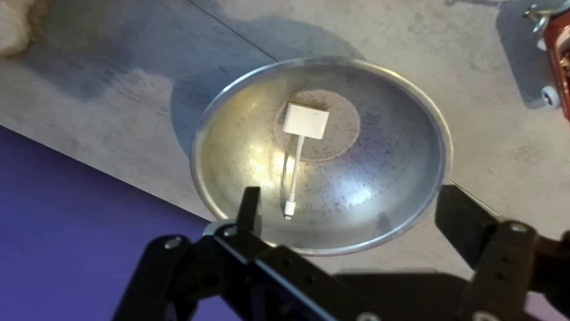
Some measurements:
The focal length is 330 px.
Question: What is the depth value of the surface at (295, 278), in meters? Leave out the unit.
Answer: 0.085

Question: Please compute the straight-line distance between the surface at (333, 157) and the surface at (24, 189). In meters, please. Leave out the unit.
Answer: 0.311

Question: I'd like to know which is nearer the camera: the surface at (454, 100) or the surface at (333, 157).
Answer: surface at (454, 100)

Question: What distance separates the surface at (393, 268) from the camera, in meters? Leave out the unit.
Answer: 0.446

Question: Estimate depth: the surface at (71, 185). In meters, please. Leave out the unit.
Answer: 0.350

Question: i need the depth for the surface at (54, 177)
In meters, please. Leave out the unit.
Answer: 0.346

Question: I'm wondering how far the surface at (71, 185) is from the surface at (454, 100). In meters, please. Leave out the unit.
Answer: 0.390

